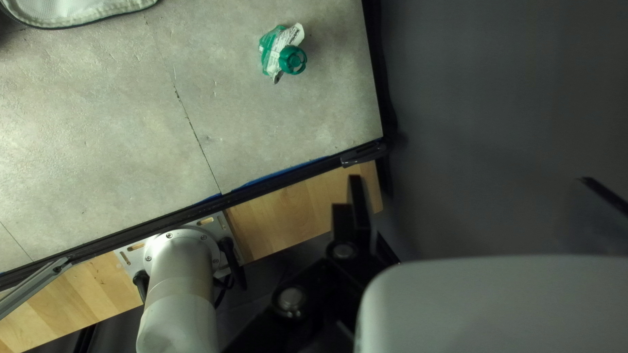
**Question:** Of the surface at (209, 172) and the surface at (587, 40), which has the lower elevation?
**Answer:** the surface at (209, 172)

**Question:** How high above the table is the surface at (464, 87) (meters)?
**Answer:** approx. 0.190 meters

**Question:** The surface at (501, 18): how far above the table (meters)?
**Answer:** approx. 0.243 meters

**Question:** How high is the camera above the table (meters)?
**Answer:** approx. 0.550 meters

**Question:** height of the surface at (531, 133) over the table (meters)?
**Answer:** approx. 0.289 meters

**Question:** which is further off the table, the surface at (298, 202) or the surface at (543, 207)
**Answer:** the surface at (543, 207)

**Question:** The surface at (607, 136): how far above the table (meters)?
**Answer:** approx. 0.359 meters

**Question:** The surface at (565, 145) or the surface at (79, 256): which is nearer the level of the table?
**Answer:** the surface at (79, 256)

